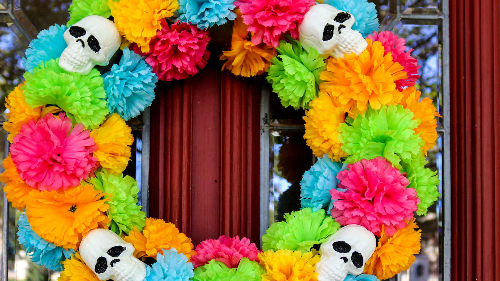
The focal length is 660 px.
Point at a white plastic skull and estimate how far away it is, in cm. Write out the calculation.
Position in the image: (330, 32)
Endpoints: (302, 19), (365, 48)
Size in the image = sqrt((365 - 302)^2 + (48 - 19)^2) = 69 px
Real size ≈ 8.0 cm
Distance = focal length * real size / size in the image = 660 * 8.0 / 69 = 76.5 cm
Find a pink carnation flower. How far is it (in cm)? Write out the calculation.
Position in the image: (374, 197)
Endpoints: (330, 190), (417, 205)
Size in the image = sqrt((417 - 330)^2 + (205 - 190)^2) = 88 px
Real size ≈ 10.1 cm
Distance = focal length * real size / size in the image = 660 * 10.1 / 88 = 75.8 cm
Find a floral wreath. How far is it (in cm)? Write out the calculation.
Position in the image: (301, 75)
Endpoints: (12, 148), (437, 175)
Size in the image = sqrt((437 - 12)^2 + (175 - 148)^2) = 426 px
Real size ≈ 49.2 cm
Distance = focal length * real size / size in the image = 660 * 49.2 / 426 = 76.2 cm
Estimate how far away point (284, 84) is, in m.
0.78
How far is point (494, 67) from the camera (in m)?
0.86
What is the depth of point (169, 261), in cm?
74.7
